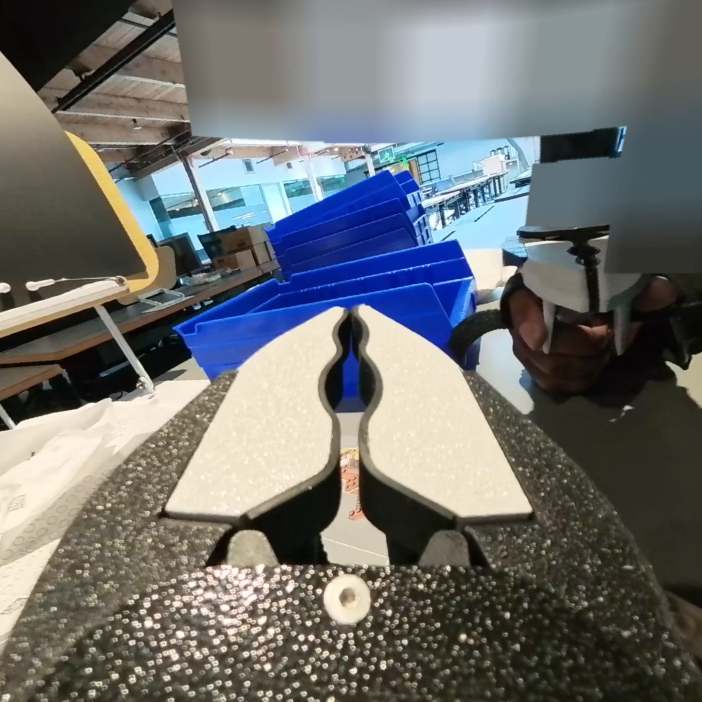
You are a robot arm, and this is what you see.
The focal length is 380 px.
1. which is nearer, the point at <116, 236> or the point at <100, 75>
When the point at <116, 236> and the point at <100, 75> are compared by distance to the camera, the closer is the point at <116, 236>.
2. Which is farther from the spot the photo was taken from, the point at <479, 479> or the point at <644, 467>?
Of the point at <479, 479> and the point at <644, 467>, the more remote from the camera is the point at <644, 467>.
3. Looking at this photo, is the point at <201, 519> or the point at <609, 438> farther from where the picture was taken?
Out of the point at <201, 519> and the point at <609, 438>, the one further from the camera is the point at <609, 438>.
